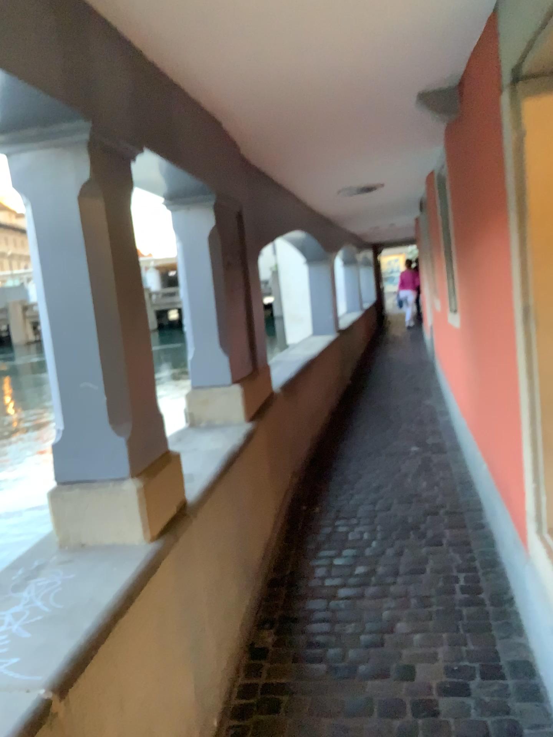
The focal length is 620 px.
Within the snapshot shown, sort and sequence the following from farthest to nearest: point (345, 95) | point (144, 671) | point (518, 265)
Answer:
1. point (345, 95)
2. point (518, 265)
3. point (144, 671)

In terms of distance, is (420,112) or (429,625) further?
(420,112)

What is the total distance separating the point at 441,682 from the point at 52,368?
159cm

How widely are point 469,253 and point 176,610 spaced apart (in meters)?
1.89

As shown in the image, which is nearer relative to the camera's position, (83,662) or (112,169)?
(83,662)

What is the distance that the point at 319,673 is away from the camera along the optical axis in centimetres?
217

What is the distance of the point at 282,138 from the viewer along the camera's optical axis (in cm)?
320

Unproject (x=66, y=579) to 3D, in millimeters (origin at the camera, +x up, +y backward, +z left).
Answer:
(-542, -1540, 519)

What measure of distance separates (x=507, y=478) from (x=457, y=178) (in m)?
1.33

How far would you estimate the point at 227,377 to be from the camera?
3.21 m

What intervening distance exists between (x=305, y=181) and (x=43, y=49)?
3243 mm

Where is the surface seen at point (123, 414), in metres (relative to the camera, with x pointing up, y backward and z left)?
(-0.15, -1.74, 0.42)

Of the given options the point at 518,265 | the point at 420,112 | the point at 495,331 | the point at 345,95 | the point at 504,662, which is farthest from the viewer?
the point at 420,112

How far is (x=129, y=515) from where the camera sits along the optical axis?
173cm

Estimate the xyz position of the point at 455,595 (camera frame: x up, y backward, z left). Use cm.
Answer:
(-97, -254, -74)

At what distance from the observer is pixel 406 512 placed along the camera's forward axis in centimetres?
347

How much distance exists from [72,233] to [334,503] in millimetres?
2584

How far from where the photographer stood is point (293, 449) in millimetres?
4223

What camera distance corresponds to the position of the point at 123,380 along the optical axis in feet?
5.70

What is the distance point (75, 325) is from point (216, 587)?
3.44 feet

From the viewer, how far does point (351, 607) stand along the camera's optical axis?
8.38 ft

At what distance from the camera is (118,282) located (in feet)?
5.62

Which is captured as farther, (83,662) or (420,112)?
(420,112)
